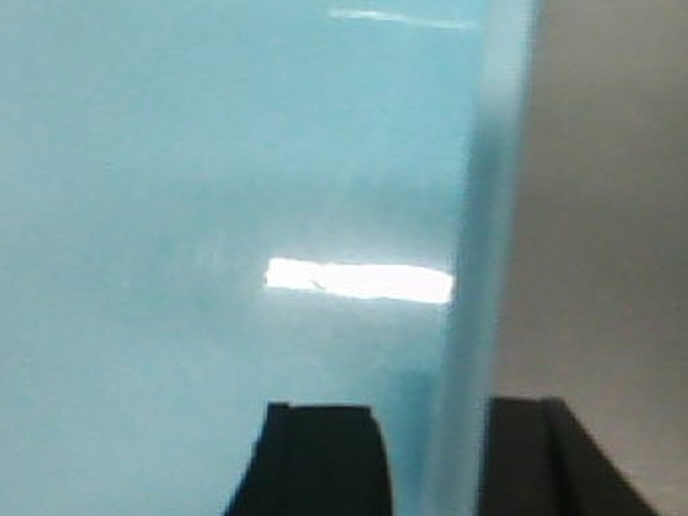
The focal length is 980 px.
(1) Give me the depth of the surface at 435,269. Give it in millimetres. Roughly is fine. Leave out the unit.
Solution: 190
(2) Please tell me the depth of the surface at 24,377 as seen from the camera. Give it in millimetres. Roughly is fine. Leave out the unit.
Solution: 185
(3) Which one's nearer, the surface at 617,485 or the surface at 429,176?
Solution: surface at 617,485
(4) Please determine how far apart the surface at 617,485 and the surface at 36,120 are. Give it in millimetres. Roughly is fine. Leave out the unit.
Solution: 142
(5) How far is the surface at 86,493 from where the picture was taken, in millimetres? Roughly is fine. Leave out the unit.
Solution: 180
(6) Tell me if the surface at 36,341 is nearer to the camera than 80 millimetres.
Solution: no
(7) Depth reading at the surface at 36,120, in millimetres? Roughly is fine. Leave out the unit.
Solution: 197
